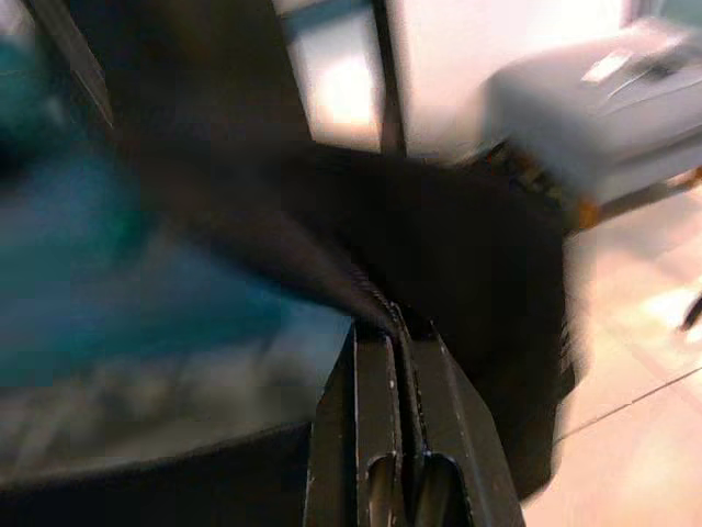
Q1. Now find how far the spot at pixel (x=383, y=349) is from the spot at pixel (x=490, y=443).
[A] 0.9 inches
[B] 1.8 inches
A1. A

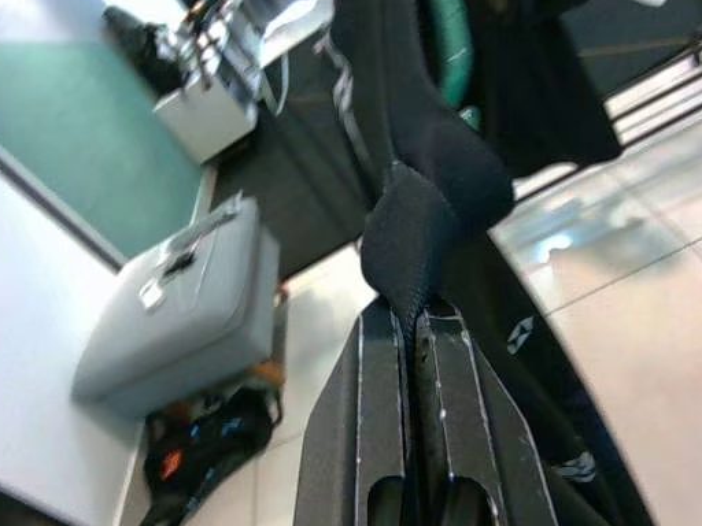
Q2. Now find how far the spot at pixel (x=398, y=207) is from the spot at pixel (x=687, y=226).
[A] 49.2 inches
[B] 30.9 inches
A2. A

